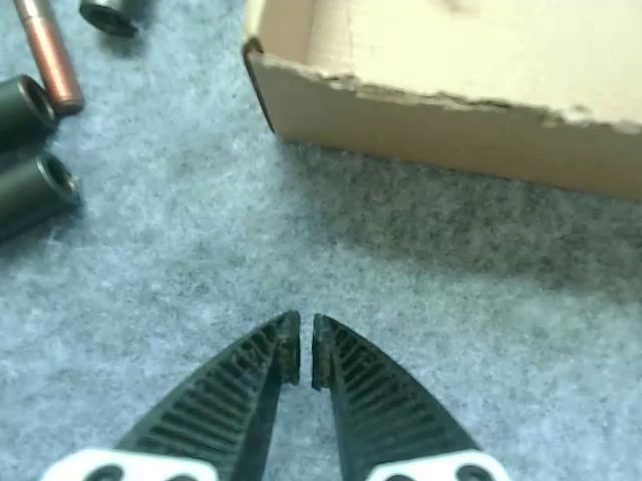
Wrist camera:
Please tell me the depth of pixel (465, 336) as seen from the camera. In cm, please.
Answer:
Pixel (465, 336) sits about 14 cm away.
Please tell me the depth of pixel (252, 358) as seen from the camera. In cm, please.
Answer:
Pixel (252, 358) sits about 11 cm away.
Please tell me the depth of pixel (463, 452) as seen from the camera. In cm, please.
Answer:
Pixel (463, 452) sits about 8 cm away.
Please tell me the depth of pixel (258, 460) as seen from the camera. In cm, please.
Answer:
Pixel (258, 460) sits about 9 cm away.
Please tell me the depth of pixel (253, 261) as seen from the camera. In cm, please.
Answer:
Pixel (253, 261) sits about 14 cm away.
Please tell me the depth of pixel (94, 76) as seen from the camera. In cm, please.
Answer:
Pixel (94, 76) sits about 15 cm away.
